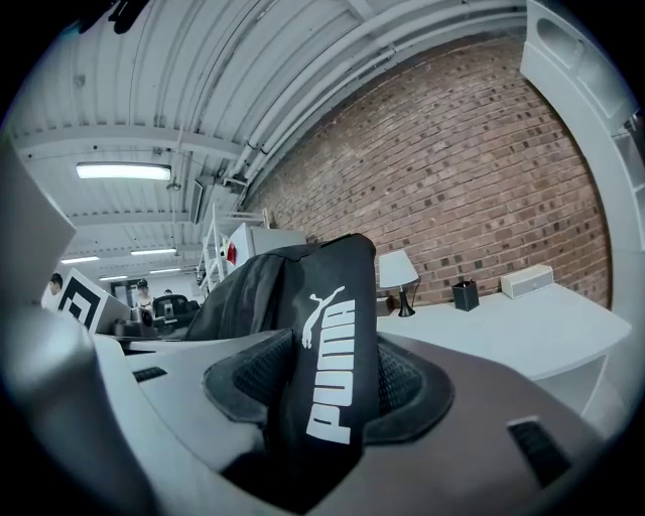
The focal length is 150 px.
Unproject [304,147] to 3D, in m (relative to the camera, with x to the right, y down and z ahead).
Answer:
(-0.200, -1.106, 1.339)

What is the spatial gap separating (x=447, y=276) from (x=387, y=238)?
0.426m

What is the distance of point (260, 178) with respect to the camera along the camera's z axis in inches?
76.47

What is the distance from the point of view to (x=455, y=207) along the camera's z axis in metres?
0.653

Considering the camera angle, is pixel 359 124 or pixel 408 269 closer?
pixel 408 269

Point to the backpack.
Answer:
(329, 373)

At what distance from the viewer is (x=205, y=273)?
3023 mm

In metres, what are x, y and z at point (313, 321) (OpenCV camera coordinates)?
(-0.007, 0.044, 0.098)

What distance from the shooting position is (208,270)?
1.852m

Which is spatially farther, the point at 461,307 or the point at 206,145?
the point at 206,145

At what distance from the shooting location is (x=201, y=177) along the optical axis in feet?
5.320

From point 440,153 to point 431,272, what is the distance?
2.295 ft

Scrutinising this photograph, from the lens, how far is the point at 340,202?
1.136 meters

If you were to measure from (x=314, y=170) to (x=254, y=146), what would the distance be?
71.3 cm

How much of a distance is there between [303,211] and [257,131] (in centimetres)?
90.9

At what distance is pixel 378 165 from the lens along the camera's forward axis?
0.907 m

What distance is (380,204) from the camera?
0.935m
